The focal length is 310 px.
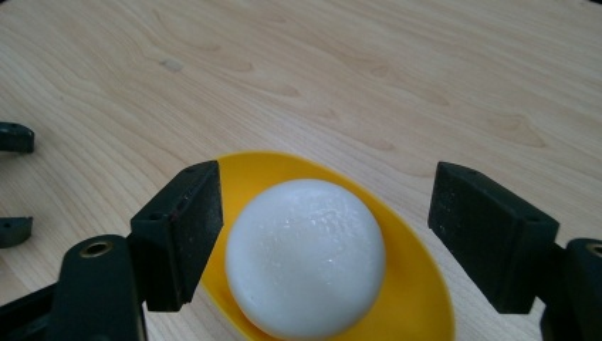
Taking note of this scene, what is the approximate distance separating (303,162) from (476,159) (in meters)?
0.13

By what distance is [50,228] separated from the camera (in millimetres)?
199

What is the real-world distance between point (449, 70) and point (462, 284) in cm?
16.2

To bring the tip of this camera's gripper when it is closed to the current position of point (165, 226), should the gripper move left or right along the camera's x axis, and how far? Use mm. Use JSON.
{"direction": "left", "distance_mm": 38}

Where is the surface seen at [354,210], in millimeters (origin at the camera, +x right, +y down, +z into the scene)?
(22, 17, 126)

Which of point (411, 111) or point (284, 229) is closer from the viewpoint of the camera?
point (284, 229)

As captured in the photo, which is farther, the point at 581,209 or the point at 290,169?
the point at 581,209

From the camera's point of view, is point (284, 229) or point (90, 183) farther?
point (90, 183)

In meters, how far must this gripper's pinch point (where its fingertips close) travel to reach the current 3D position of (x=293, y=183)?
0.03

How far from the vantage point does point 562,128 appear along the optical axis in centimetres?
21.0

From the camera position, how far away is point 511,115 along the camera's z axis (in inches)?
8.56

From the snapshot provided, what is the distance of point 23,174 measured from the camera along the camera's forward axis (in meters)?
0.22

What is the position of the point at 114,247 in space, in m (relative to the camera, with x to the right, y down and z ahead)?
(-0.039, 0.016, 0.064)

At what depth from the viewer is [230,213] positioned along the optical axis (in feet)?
0.51

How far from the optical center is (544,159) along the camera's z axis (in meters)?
0.20

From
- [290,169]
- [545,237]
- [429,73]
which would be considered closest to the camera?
[545,237]

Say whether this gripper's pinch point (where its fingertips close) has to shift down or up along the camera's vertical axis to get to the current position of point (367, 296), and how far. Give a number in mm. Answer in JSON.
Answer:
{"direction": "down", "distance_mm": 39}

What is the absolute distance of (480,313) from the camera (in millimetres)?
159

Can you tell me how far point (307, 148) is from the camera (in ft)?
0.71

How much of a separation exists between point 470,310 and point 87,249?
17.4 centimetres

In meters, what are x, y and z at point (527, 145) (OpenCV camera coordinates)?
(0.152, -0.016, 0.205)

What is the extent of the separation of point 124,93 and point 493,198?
0.27 meters

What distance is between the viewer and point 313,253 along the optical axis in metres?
0.12

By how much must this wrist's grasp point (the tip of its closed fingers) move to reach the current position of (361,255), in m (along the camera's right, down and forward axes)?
(0.014, 0.026, 0.004)

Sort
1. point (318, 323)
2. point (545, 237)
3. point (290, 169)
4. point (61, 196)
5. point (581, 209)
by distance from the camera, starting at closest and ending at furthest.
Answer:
point (545, 237), point (318, 323), point (290, 169), point (581, 209), point (61, 196)

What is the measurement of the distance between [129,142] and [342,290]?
19.5 centimetres

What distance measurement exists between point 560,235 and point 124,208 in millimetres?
267
